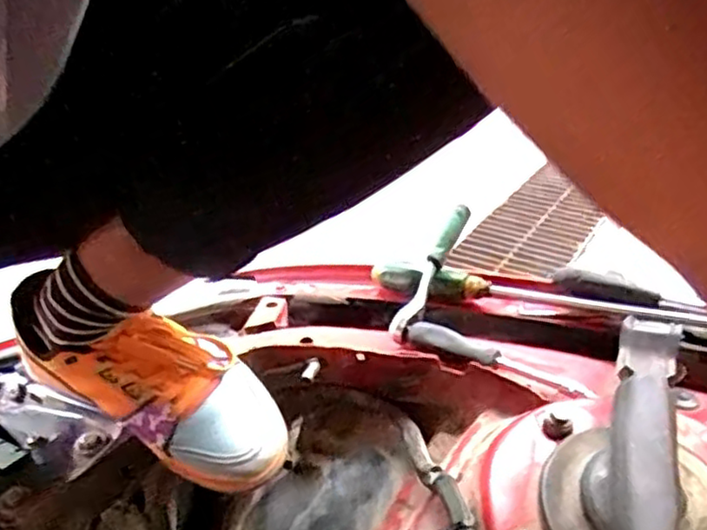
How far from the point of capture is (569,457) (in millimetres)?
427

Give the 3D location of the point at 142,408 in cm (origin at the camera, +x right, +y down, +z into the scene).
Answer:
(-16.1, 11.0, 51.9)

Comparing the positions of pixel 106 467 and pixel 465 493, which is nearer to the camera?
pixel 465 493

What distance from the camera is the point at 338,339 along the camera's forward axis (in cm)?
64.2

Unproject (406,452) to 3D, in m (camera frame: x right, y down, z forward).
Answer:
(0.044, 0.156, 0.568)

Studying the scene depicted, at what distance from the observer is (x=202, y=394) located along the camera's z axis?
0.537 m

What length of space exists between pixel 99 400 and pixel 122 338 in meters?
0.062

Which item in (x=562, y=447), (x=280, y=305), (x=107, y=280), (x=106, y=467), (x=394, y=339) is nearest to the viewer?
(x=562, y=447)

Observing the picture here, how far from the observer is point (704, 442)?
447mm

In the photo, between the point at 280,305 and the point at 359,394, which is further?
the point at 280,305

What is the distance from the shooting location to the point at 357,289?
2.311ft

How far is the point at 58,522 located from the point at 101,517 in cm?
3.6

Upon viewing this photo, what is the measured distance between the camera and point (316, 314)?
30.03 inches

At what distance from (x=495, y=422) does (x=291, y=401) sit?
213mm

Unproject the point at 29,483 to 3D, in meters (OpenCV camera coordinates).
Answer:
(-0.255, 0.172, 0.537)

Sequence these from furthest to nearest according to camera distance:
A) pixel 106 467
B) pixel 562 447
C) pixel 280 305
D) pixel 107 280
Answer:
pixel 280 305
pixel 106 467
pixel 107 280
pixel 562 447

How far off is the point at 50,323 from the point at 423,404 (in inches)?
12.16

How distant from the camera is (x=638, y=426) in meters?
0.398

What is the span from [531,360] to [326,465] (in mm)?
206

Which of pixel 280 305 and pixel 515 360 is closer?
pixel 515 360

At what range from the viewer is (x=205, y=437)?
52.5 centimetres

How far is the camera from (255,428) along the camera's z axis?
0.542 m

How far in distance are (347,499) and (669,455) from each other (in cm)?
28.3
